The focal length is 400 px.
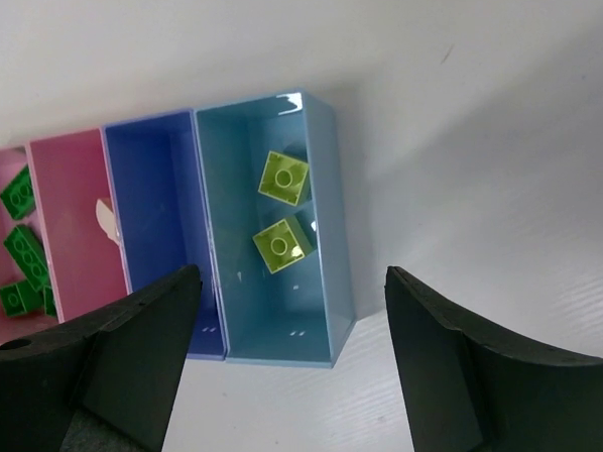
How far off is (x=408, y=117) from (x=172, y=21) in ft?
0.68

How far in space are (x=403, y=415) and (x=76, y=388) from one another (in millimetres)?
287

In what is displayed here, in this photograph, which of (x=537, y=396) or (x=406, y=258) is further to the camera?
(x=406, y=258)

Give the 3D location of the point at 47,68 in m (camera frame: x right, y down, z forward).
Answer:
(-0.240, -0.149, 0.373)

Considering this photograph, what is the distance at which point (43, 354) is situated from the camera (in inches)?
2.64

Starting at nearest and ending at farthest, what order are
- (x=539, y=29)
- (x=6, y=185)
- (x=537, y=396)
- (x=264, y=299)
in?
(x=537, y=396), (x=539, y=29), (x=264, y=299), (x=6, y=185)

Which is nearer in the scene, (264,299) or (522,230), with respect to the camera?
(522,230)

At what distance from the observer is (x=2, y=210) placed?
413 mm

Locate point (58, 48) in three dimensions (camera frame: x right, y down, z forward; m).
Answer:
(-0.225, -0.164, 0.365)

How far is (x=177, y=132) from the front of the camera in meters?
0.33

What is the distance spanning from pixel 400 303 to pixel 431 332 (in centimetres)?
3.1

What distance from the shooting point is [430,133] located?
0.27m

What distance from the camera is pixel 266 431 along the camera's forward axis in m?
0.35

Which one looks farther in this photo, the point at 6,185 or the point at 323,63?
the point at 6,185

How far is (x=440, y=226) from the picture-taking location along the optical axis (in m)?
0.28

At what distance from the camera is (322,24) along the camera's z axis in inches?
11.17

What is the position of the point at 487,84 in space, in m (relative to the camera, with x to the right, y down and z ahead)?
(0.122, -0.093, 0.255)

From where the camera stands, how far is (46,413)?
65 millimetres

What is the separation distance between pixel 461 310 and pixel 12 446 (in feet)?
0.31

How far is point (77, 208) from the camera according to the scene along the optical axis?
0.33 meters

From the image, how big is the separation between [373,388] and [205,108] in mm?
241

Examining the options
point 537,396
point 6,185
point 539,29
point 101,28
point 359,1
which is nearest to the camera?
point 537,396

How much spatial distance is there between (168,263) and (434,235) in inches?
8.21
